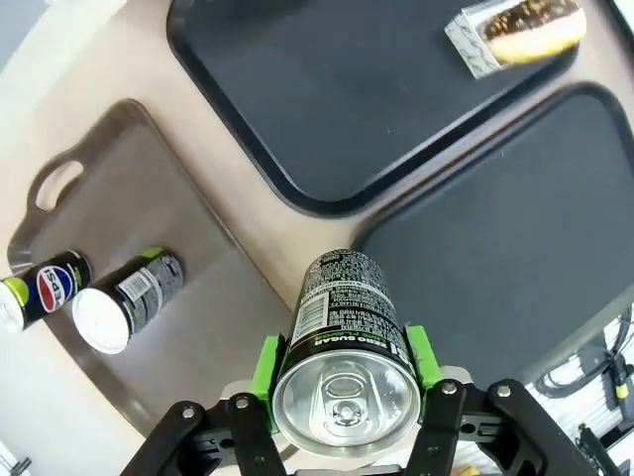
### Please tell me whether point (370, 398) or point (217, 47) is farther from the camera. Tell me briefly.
It's point (217, 47).

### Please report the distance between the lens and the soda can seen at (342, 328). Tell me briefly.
14.4 centimeters or so.

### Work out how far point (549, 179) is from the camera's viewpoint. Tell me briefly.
It's roughly 31.1 centimeters from the lens.

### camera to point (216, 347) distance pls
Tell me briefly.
Somewhere near 34.6 centimeters.

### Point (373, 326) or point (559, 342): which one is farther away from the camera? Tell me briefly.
The more distant is point (559, 342).

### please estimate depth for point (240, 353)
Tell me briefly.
That's 35.0 centimeters.

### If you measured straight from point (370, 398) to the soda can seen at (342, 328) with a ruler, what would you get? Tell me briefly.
I'd say 3.1 centimeters.

